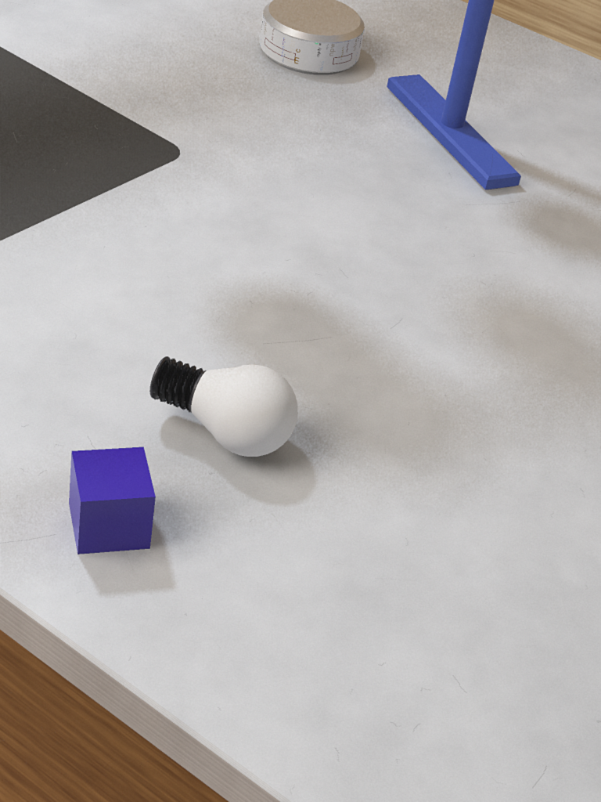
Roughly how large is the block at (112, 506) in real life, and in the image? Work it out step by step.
Real size: about 5.2 cm
Edges: (109, 449), (115, 551)
Size in pixels = sqrt((115 - 109)^2 + (551 - 449)^2) = 102 px
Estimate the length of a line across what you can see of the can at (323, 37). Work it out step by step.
Real size: about 8.4 cm
Edges: (260, 37), (362, 37)
Size in pixels = 362 - 260 = 102 px
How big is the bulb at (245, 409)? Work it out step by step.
Real size: about 7.5 cm
Edges: (164, 402), (297, 415)
Size in pixels = sqrt((297 - 164)^2 + (415 - 402)^2) = 134 px
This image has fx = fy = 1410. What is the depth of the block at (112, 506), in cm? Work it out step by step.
Depth = focal length * real size / size in pixels = 1410 * 5.2 / 102 = 71.9 cm
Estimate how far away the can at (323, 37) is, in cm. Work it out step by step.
Depth = focal length * real size / size in pixels = 1410 * 8.4 / 102 = 116.1 cm
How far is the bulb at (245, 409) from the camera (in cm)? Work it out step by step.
Depth = focal length * real size / size in pixels = 1410 * 7.5 / 134 = 78.9 cm
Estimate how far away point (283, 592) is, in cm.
71.0
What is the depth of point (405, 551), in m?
0.74
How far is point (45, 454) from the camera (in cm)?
76.3
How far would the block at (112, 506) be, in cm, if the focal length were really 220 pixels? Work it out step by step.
Depth = focal length * real size / size in pixels = 220 * 5.2 / 102 = 11.2 cm
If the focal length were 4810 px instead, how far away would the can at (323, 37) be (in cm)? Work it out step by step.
Depth = focal length * real size / size in pixels = 4810 * 8.4 / 102 = 396.1 cm
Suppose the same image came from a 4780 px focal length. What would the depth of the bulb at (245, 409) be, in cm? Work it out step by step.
Depth = focal length * real size / size in pixels = 4780 * 7.5 / 134 = 267.5 cm
